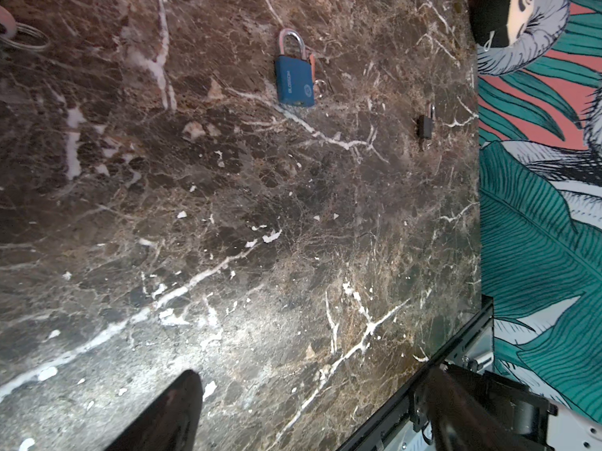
Input: Let me know the length of the blue padlock at (293, 68). (in mm)
Output: It's 68 mm long.
Input: The silver shackle at (290, 32) and the small black padlock at (426, 122): distance? (in mm)
Output: Roughly 252 mm.
Input: For the small black padlock at (426, 122) and the blue padlock at (293, 68), which is farther from the camera?
Output: the small black padlock
